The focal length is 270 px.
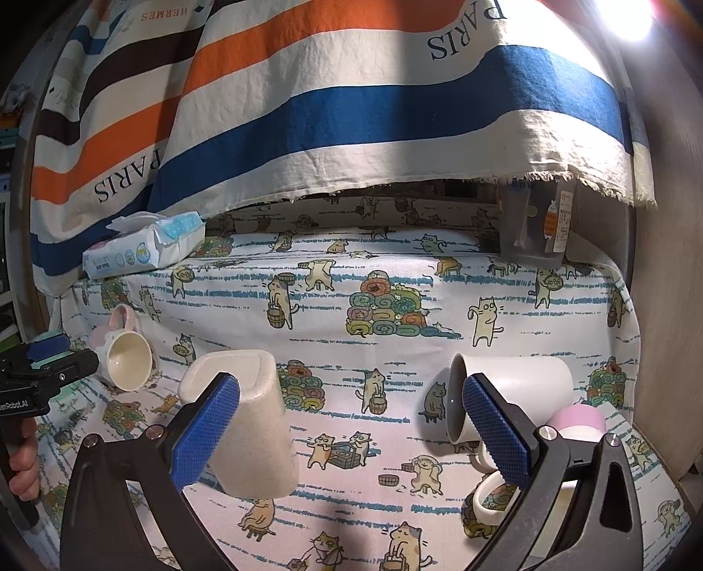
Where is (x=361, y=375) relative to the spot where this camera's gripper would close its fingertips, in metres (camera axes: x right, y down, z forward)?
(0.009, 0.046, 0.143)

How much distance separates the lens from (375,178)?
252 millimetres

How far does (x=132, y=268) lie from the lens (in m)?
0.265

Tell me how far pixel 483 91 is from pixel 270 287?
0.273 metres

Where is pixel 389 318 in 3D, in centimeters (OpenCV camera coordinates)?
(3.5, 2.0, 24.7)

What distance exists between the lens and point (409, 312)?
24.4cm

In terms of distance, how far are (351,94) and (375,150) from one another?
6.6 cm

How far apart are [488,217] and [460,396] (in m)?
0.258

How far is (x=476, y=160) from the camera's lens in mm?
213

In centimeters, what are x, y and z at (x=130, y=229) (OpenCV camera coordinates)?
(-33.4, -10.0, 29.5)

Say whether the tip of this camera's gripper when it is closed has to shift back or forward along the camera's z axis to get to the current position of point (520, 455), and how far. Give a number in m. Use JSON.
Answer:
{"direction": "back", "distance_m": 0.072}

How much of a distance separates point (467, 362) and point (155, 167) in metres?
0.490

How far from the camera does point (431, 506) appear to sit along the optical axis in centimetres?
14.8

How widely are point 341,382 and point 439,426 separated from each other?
0.368 ft

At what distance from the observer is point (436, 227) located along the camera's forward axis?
0.339 m

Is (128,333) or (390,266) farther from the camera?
(128,333)

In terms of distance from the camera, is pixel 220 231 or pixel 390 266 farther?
pixel 220 231

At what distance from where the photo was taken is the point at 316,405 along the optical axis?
0.897ft

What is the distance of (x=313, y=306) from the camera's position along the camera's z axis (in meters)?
0.251

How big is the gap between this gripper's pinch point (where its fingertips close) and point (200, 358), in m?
0.120

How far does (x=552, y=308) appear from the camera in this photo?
0.223 metres

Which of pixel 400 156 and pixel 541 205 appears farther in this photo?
pixel 400 156

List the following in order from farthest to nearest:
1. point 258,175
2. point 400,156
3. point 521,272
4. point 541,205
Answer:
point 258,175 > point 400,156 > point 521,272 > point 541,205

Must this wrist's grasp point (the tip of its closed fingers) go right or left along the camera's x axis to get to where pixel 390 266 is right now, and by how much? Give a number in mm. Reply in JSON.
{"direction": "right", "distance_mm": 33}

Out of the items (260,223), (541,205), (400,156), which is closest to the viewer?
(541,205)

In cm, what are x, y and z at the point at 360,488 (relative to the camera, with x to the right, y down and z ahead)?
(0.7, 14.9, 17.1)
